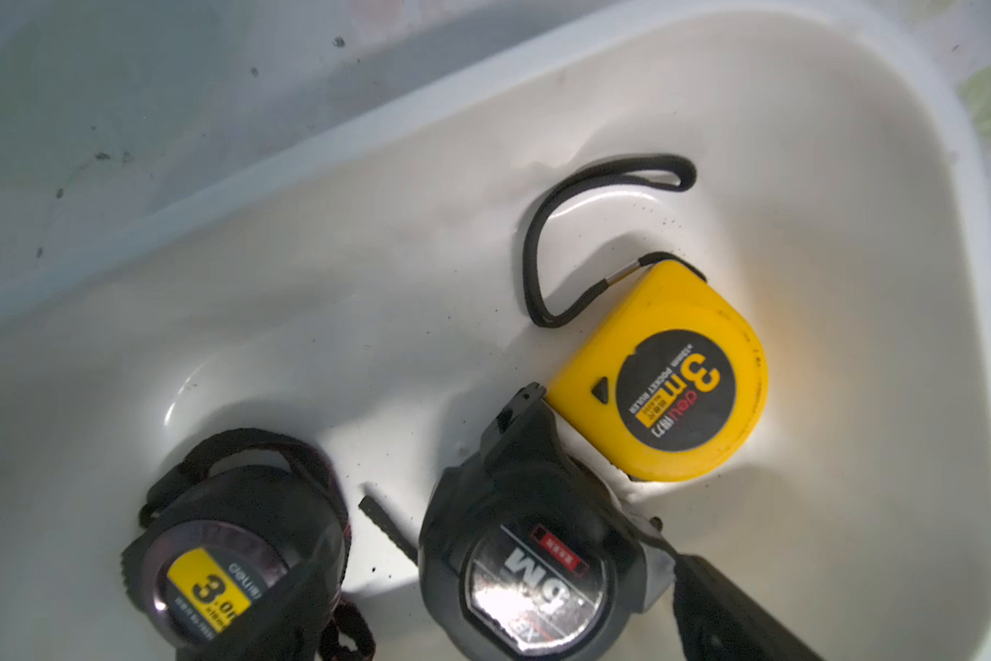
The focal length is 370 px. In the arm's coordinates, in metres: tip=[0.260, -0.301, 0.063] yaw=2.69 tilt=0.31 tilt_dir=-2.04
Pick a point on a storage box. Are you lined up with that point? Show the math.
Storage box: pixel (839, 143)
Where the gripper would land: (497, 563)
Gap right in the image ≈ 0.073 m
Gap up in the image ≈ 0.094 m
Image right, in the arm's axes = (cos(yaw), sin(yaw)) = (cos(2.69), sin(2.69)) = (-0.900, 0.436)
Image up, in the arm's axes = (-sin(yaw), cos(yaw)) = (-0.436, -0.900)
Move = gap right × image right + gap up × image up = 0.073 × (-0.900, 0.436) + 0.094 × (-0.436, -0.900) = (-0.107, -0.053) m
New position = tip + move = (0.260, -0.301) + (-0.107, -0.053) = (0.153, -0.354) m
Length of the move = √((-0.107)² + (-0.053)²) = 0.119 m
Lined up (within 0.02 m)? 0.119 ≥ 0.02, so no
